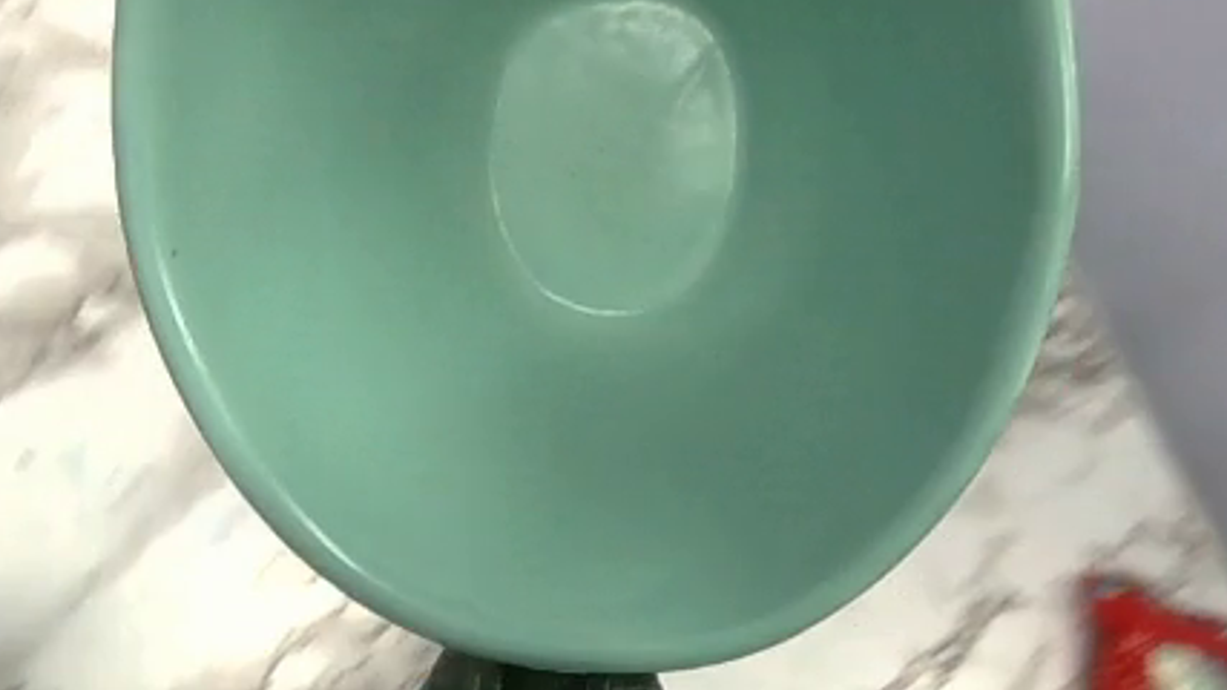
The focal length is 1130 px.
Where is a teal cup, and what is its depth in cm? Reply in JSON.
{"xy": [593, 159], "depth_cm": 15.1}
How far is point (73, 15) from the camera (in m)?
0.420
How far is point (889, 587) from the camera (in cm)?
53.0
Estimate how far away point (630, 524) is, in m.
0.133
